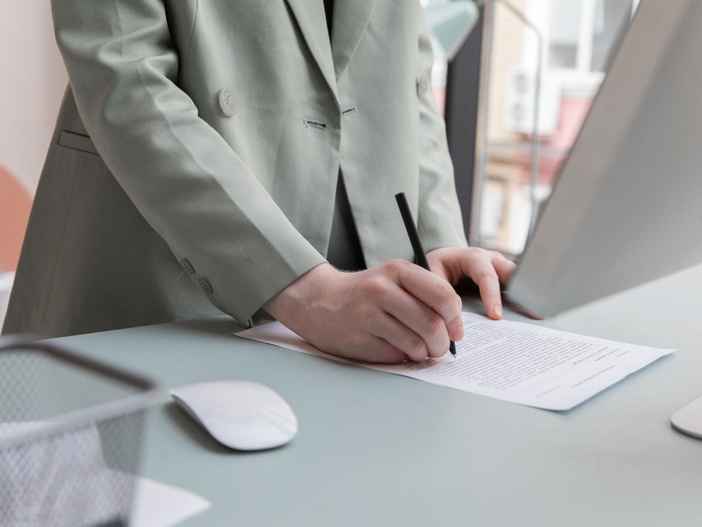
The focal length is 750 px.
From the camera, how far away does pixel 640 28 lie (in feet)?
1.34

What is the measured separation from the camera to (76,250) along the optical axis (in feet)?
3.37

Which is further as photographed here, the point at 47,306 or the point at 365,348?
the point at 47,306

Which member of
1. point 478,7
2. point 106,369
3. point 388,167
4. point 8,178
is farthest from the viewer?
point 478,7

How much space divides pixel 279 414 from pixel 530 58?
714 centimetres

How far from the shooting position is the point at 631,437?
1.90 feet

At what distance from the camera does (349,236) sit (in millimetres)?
1106

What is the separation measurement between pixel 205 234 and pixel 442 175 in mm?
584

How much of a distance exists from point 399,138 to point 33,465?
2.98ft

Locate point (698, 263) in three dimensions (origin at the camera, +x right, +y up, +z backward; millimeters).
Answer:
(297, 0, -643)

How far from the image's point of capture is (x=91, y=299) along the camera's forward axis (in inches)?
40.1

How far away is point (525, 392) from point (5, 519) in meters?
0.46

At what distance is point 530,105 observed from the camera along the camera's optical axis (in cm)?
728

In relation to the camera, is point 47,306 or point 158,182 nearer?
point 158,182

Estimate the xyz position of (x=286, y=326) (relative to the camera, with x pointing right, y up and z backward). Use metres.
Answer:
(-0.07, -0.07, -0.83)

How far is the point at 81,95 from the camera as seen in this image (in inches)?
34.9

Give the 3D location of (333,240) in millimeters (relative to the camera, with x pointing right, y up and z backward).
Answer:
(-26, 33, -1086)

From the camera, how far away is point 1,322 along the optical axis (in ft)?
7.02

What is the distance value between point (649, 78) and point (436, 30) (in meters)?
1.92

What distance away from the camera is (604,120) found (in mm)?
423

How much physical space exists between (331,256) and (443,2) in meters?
1.47

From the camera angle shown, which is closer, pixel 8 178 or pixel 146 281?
pixel 146 281

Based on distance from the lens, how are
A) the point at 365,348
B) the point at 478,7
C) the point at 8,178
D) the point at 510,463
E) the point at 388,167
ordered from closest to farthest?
the point at 510,463, the point at 365,348, the point at 388,167, the point at 8,178, the point at 478,7
